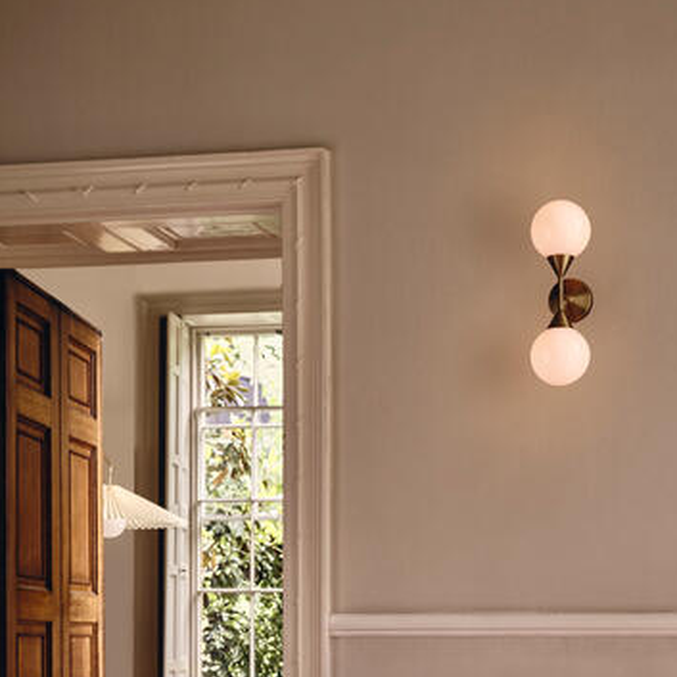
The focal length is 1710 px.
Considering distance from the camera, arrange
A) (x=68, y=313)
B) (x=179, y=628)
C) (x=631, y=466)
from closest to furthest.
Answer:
(x=631, y=466), (x=68, y=313), (x=179, y=628)

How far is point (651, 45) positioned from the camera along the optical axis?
438cm

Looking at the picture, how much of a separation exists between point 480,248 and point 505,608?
95 centimetres

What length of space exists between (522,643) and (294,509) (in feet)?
2.34

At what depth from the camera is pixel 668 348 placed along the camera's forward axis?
169 inches

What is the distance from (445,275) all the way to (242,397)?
16.6 ft

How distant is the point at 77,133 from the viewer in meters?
4.89

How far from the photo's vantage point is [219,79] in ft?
15.7

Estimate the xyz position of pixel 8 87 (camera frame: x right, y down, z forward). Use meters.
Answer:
(-0.93, -0.71, 4.98)

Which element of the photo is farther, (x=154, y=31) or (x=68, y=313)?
(x=68, y=313)

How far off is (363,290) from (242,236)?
0.90 meters

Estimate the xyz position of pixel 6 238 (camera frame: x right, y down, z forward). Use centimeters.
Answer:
(-101, -30, 531)

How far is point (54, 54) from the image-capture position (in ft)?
16.2

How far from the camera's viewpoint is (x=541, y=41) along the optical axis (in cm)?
448

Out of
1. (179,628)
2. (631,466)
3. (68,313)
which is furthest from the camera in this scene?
(179,628)

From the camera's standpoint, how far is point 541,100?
14.7 ft

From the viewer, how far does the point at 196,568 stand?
9.31 metres

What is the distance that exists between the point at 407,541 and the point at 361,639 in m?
0.29

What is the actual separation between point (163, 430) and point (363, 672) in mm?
5027

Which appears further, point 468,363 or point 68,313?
point 68,313

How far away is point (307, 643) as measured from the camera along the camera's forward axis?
177 inches

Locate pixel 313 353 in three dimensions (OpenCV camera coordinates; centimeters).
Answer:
(-7, 4, 458)

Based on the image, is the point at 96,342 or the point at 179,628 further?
the point at 179,628
